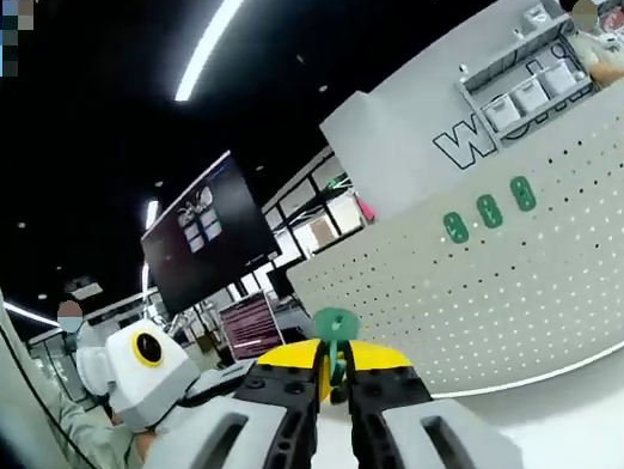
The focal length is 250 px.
Taking depth into account, point (325,122) and point (456,139) are one hundred sixty-three centimetres apart.
Taking depth into account, point (252,85) and point (433,129) are one hundred ninety-eight centimetres apart.
Taking depth into account, point (335,215) and point (381,269) are three hundred eighty-one centimetres apart.
From where the picture was taken, point (252,85) is about two hundred twenty-two centimetres away.
In the depth comparison of point (456,139) and point (381,269), the closer one is point (381,269).
Point (335,215) has a depth from the camera of four hundred seventeen centimetres.
From the viewpoint of this photo, point (325,122) is three hundred three centimetres away.
Checking point (526,257) against point (433,129), the farther from the camera turns out to be point (433,129).
